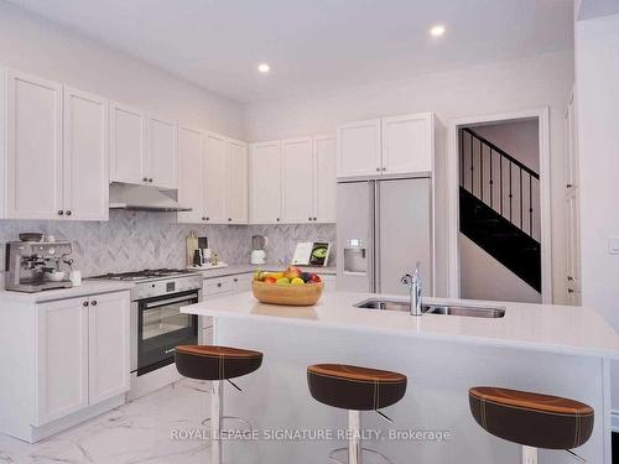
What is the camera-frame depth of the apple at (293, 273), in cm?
247.5
